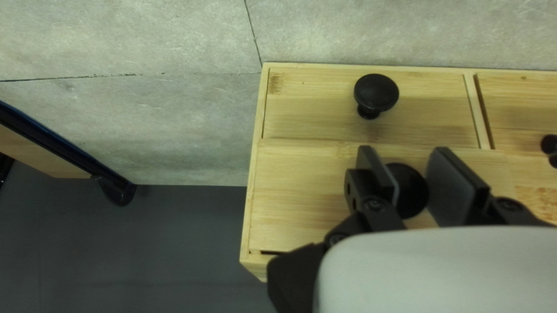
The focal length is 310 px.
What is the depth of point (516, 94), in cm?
24.3
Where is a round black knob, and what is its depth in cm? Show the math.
Pixel: (409, 189)
Edge pixels: (404, 164), (416, 214)
Apparent span = √((416 - 404)² + (214 - 164)²) = 51 px
True span ≈ 2.8 cm
Distance = focal length × true span / apparent span = 310 × 2.8 / 51 = 17.0 cm
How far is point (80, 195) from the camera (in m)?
0.652
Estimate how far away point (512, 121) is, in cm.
23.1
